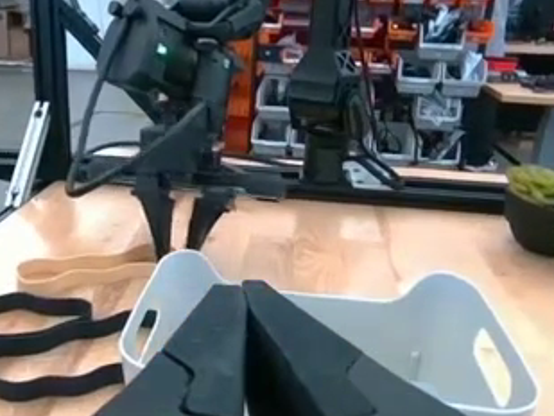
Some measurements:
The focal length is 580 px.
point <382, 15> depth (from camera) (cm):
210
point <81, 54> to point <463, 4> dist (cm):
167
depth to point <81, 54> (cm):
70
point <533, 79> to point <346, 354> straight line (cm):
250
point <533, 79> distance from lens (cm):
234
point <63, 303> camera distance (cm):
43
